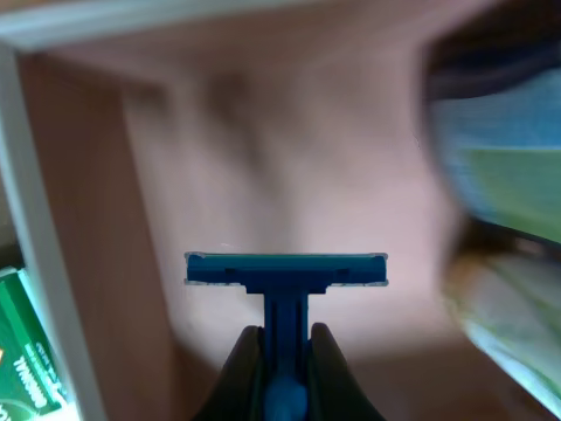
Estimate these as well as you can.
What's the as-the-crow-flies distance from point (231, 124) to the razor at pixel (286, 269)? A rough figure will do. 0.10 m
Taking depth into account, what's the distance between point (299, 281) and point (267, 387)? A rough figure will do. 0.02 m
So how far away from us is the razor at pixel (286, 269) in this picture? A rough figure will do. 0.08 m
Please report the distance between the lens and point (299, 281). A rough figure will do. 0.08 m
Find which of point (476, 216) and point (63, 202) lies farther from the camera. point (476, 216)
